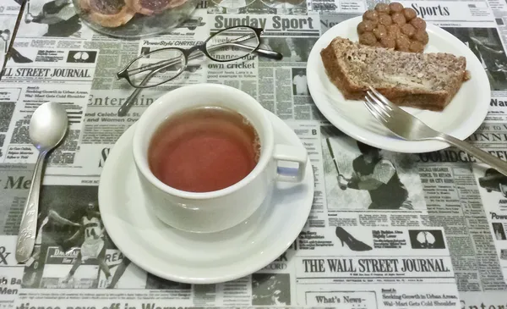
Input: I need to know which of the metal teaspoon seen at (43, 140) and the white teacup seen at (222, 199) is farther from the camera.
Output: It would be the metal teaspoon.
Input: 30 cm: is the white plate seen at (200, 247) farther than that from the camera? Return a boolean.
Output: True
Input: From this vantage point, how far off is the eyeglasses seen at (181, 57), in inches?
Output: Roughly 21.8 in.
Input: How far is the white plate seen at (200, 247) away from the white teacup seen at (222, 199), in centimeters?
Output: Looks like 5.1 cm.
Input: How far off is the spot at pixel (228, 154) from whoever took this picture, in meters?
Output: About 0.433 m from the camera.
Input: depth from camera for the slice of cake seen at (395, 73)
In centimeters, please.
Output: Looks like 53.8 cm.
